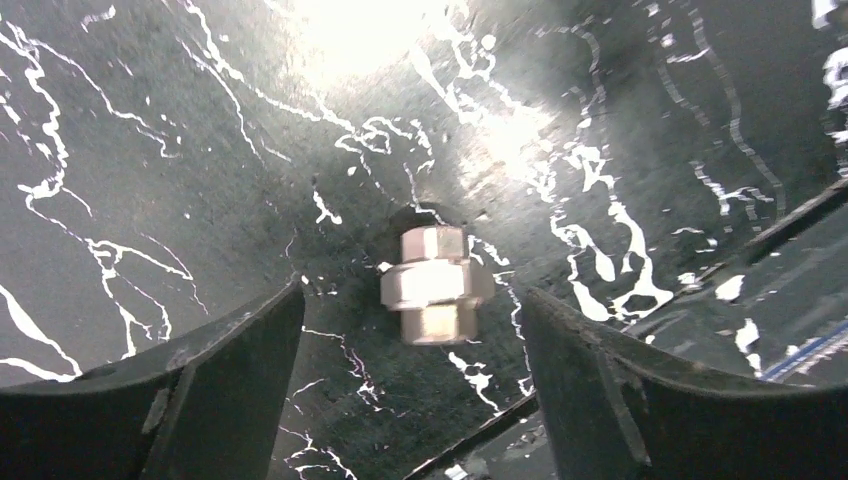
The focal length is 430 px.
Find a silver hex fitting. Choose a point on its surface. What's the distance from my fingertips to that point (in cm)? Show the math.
Where the fingertips would meet: pixel (409, 295), depth ≈ 14.9 cm
Silver hex fitting: pixel (437, 285), depth ≈ 16.7 cm
Ahead = object depth − fingertip depth = 16.7 − 14.9 = 1.8 cm
Right of the fingertips ≈ 1.1 cm
Down from the fingertips ≈ -0.2 cm
Straight-line distance = √(ahead² + right² + down²) = √(1.8² + 1.1² + (-0.2)²) = 2.1 cm
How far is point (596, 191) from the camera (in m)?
0.19
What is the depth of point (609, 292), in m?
0.20
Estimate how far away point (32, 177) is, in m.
0.16
